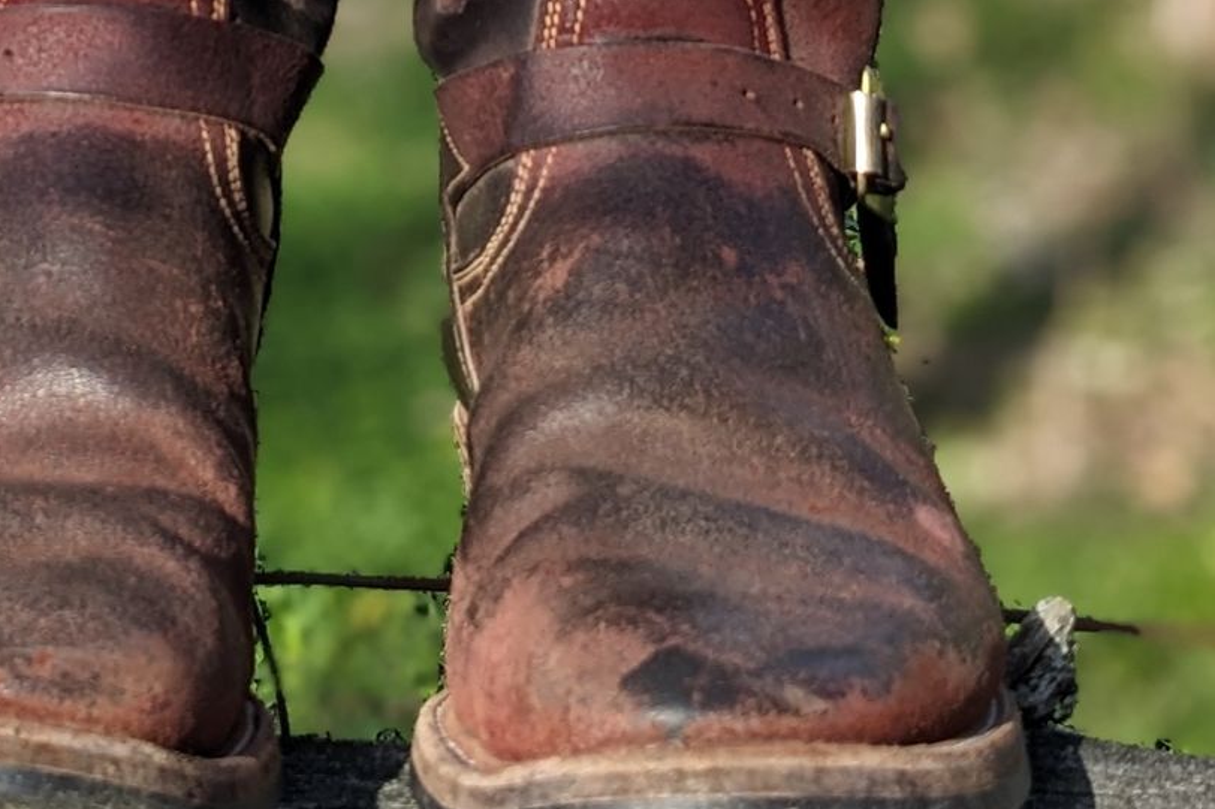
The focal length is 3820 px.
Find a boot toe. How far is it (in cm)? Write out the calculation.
Pixel: (708, 670)
Edges: (449, 666), (1000, 675)
Span in the image = sqrt((1000 - 449)^2 + (675 - 666)^2) = 551 px
Physical span: about 9.6 cm
Distance = focal length * physical span / span in the image = 3820 * 9.6 / 551 = 66.6 cm
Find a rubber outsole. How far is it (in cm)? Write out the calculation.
Pixel: (717, 799)
Edges: (416, 803), (1027, 794)
Span in the image = sqrt((1027 - 416)^2 + (803 - 794)^2) = 611 px
Physical span: about 10.3 cm
Distance = focal length * physical span / span in the image = 3820 * 10.3 / 611 = 64.4 cm
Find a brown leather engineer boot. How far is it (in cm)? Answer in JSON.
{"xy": [75, 53], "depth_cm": 75.2}
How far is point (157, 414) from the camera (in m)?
0.715
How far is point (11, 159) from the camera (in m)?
0.745
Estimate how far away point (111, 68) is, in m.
0.752
